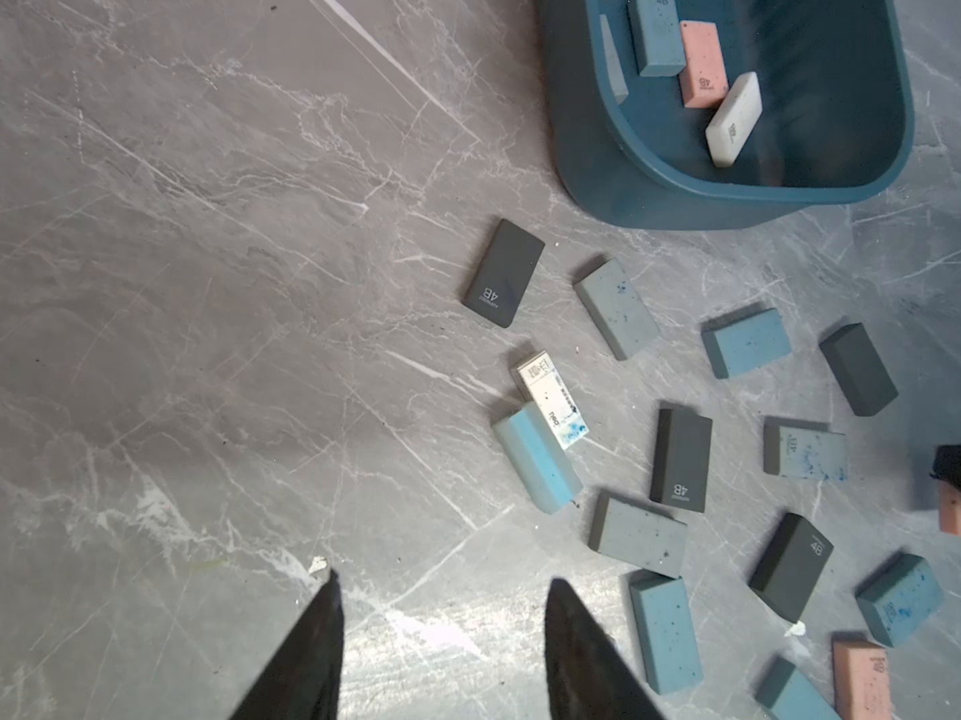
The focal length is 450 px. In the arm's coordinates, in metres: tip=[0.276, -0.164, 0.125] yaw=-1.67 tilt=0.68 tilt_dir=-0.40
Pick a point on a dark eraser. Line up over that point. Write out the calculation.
Dark eraser: at (505, 270)
Going straight down, the gripper lands at: (391, 514)
Gap right in the picture ≈ 0.052 m
Gap up in the picture ≈ 0.105 m
Picture right, in the arm's axes = (cos(yaw), sin(yaw)) = (cos(-1.67), sin(-1.67)) = (-0.099, -0.995)
Picture up, in the arm's axes = (-sin(yaw), cos(yaw)) = (0.995, -0.099)
Move = gap right × picture right + gap up × picture up = 0.052 × (-0.099, -0.995) + 0.105 × (0.995, -0.099) = (0.099, -0.062) m
New position = tip + move = (0.276, -0.164) + (0.099, -0.062) = (0.375, -0.226) m
Distance to move = √(0.099² + (-0.062)²) = 0.117 m
Lined up before the move (within 0.02 m)? 0.117 ≥ 0.02, so no
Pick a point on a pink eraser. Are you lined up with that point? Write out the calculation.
Pink eraser: at (702, 79)
Going straight down, the gripper lands at: (391, 514)
Gap right in the picture ≈ 0.169 m
Gap up in the picture ≈ 0.216 m
Picture right, in the arm's axes = (cos(yaw), sin(yaw)) = (cos(-1.67), sin(-1.67)) = (-0.099, -0.995)
Picture up, in the arm's axes = (-sin(yaw), cos(yaw)) = (0.995, -0.099)
Move = gap right × picture right + gap up × picture up = 0.169 × (-0.099, -0.995) + 0.216 × (0.995, -0.099) = (0.198, -0.190) m
New position = tip + move = (0.276, -0.164) + (0.198, -0.190) = (0.474, -0.354) m
Distance to move = √(0.198² + (-0.190)²) = 0.274 m
Lined up (within 0.02 m)? 0.274 ≥ 0.02, so no
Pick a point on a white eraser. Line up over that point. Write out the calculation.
White eraser: at (734, 122)
Going straight down, the gripper lands at: (391, 514)
Gap right in the picture ≈ 0.181 m
Gap up in the picture ≈ 0.189 m
Picture right, in the arm's axes = (cos(yaw), sin(yaw)) = (cos(-1.67), sin(-1.67)) = (-0.099, -0.995)
Picture up, in the arm's axes = (-sin(yaw), cos(yaw)) = (0.995, -0.099)
Move = gap right × picture right + gap up × picture up = 0.181 × (-0.099, -0.995) + 0.189 × (0.995, -0.099) = (0.170, -0.199) m
New position = tip + move = (0.276, -0.164) + (0.170, -0.199) = (0.446, -0.363) m
Distance to move = √(0.170² + (-0.199)²) = 0.262 m
Lined up before the move (within 0.02 m)? 0.262 ≥ 0.02, so no
